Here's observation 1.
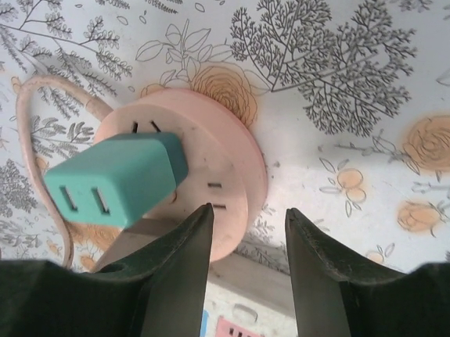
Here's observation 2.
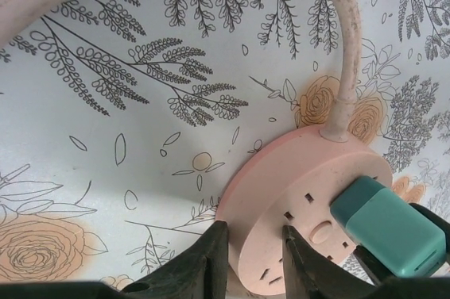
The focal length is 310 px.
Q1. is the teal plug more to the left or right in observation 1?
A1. left

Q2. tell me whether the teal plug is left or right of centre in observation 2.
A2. right

